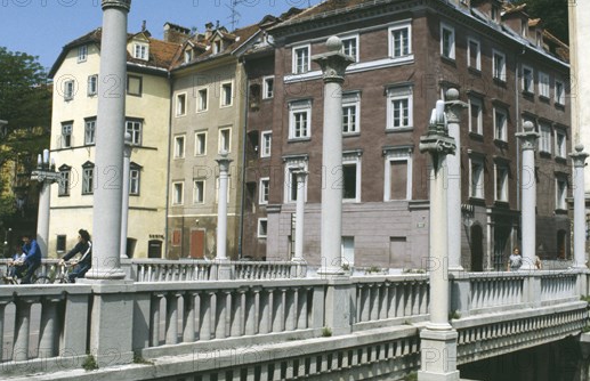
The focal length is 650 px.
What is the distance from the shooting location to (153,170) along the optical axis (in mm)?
48664

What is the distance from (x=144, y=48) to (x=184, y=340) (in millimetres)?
43945

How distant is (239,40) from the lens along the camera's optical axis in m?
47.5

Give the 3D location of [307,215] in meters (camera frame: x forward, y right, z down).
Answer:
(37.82, 0.73, 1.42)

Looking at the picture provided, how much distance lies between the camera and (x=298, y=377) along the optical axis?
876cm

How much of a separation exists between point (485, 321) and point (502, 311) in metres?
1.55

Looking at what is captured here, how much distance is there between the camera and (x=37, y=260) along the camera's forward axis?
14.4 m

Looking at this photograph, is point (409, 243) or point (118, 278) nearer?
point (118, 278)

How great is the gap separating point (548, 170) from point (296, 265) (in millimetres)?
26990

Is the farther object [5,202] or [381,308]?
[5,202]

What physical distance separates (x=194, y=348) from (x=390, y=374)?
416cm

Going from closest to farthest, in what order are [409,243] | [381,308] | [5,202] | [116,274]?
[116,274], [381,308], [409,243], [5,202]

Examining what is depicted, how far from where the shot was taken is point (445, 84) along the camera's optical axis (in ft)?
114

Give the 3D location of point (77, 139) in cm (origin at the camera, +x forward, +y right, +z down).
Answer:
(4769, -1581, -368)

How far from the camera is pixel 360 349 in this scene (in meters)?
9.94

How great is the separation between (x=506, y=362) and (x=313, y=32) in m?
25.0

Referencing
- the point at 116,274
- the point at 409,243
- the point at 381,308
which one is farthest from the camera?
the point at 409,243

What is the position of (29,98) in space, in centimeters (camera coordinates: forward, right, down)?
(5173, -2088, -721)

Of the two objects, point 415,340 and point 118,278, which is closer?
point 118,278

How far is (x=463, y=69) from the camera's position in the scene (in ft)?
120

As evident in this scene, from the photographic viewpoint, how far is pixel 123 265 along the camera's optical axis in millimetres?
18055

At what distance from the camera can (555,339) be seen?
16294mm

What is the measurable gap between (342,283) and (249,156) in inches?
1388
